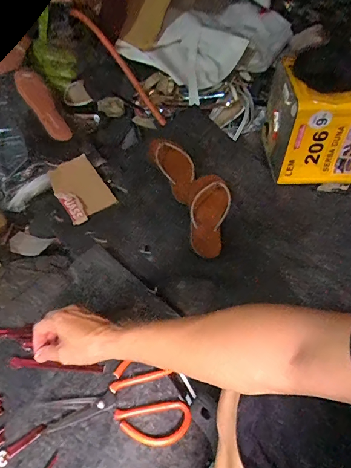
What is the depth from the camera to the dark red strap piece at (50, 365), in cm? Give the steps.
Edge pixels: (8, 362), (104, 367)
Real span parallel to the image plane ≈ 15.3 cm
Span in the image = √((104 − 8)² + (367 − 362)²) = 96 px
Focal length ≈ 360 px
Distance = focal length × real span ÷ span in the image = 360 × 15.3 ÷ 96 = 57.4 cm
